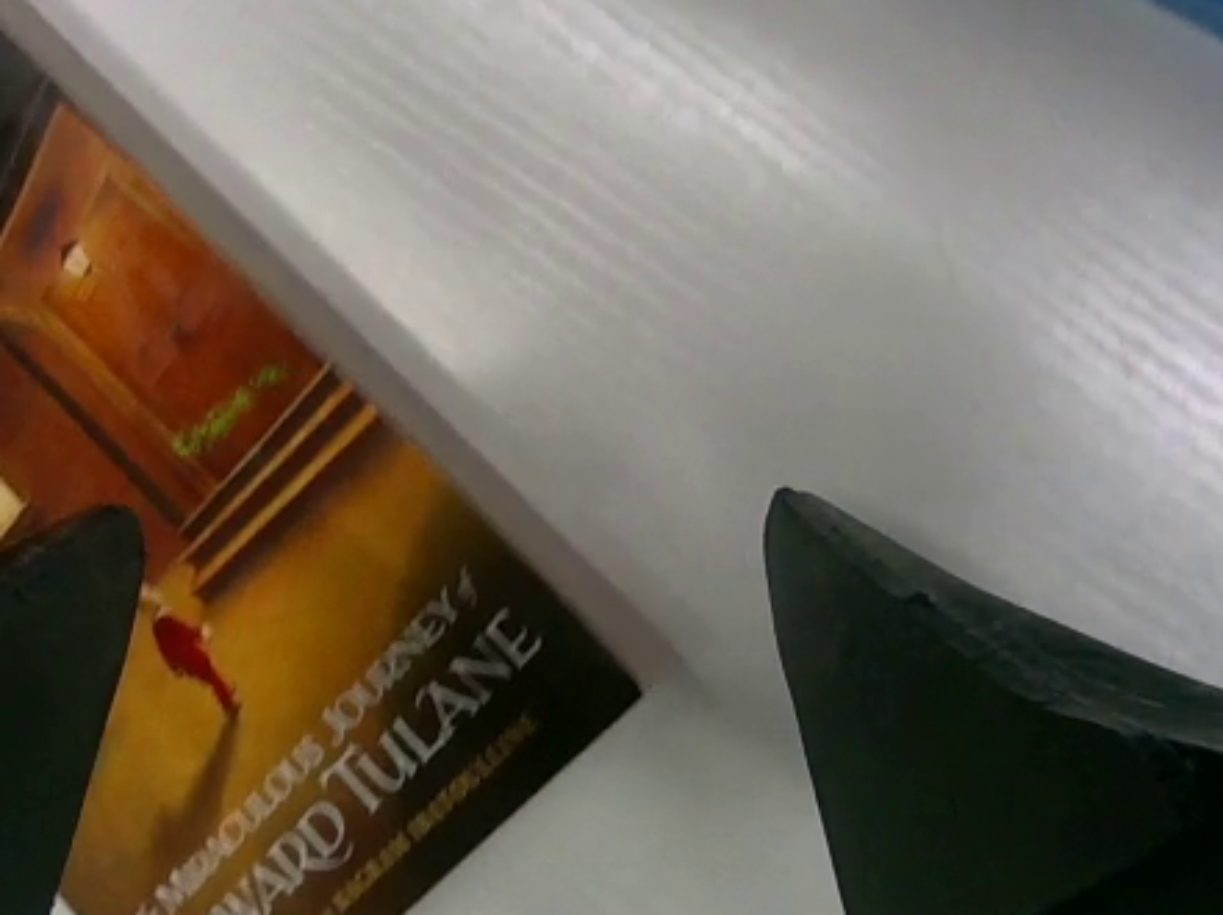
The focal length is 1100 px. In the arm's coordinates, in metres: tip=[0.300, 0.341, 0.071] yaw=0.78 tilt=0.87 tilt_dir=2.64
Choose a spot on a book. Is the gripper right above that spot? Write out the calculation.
Book: pixel (95, 347)
Going straight down, the gripper lands at: (539, 479)
Gap right in the picture ≈ -0.080 m
Gap up in the picture ≈ 0.023 m
Picture right, in the arm's axes = (cos(yaw), sin(yaw)) = (cos(0.78), sin(0.78)) = (0.711, 0.703)
Picture up, in the arm's axes = (-sin(yaw), cos(yaw)) = (-0.703, 0.711)
Move = gap right * picture right + gap up * picture up = -0.080 * (0.711, 0.703) + 0.023 * (-0.703, 0.711) = (-0.073, -0.040) m
Target = tip + move = (0.300, 0.341) + (-0.073, -0.040) = (0.227, 0.301) m
Length of the move = sqrt((-0.073)^2 + (-0.040)^2) = 0.083 m
Lined up (within 0.02 m)? 0.083 >= 0.02, so no
